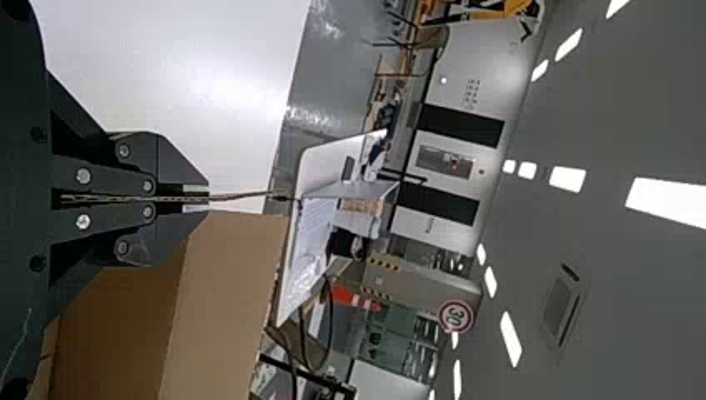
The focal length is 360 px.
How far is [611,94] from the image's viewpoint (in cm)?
424.5

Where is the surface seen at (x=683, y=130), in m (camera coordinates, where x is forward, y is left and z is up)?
(2.730, -2.524, 0.520)

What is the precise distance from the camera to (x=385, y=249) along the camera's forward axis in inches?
433.15

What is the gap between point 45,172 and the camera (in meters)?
0.102

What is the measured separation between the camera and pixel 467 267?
35.083 ft

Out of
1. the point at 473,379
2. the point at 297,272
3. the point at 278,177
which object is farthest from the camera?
the point at 473,379

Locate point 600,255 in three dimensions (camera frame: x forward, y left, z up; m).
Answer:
(3.379, -2.335, -0.541)

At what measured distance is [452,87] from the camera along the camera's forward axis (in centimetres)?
1028.8

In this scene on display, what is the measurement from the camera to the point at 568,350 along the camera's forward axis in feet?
11.259

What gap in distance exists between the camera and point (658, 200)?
106.72 inches

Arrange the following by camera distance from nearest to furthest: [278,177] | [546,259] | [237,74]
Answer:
[237,74] < [278,177] < [546,259]

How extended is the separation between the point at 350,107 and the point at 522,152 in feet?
19.261

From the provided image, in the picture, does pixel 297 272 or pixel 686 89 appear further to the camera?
pixel 686 89

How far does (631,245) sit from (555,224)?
6.389ft

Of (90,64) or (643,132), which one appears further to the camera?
(643,132)

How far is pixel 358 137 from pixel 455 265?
1001.4 cm

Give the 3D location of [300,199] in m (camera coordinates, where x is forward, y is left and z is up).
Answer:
(1.051, 0.154, -0.001)

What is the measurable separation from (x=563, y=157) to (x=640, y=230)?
8.826 feet

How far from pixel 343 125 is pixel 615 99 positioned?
10.353 ft

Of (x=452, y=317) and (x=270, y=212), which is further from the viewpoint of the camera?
(x=452, y=317)

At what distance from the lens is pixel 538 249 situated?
518.6 centimetres

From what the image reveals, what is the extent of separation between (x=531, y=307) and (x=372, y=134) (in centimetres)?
415.8

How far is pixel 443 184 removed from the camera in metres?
10.654
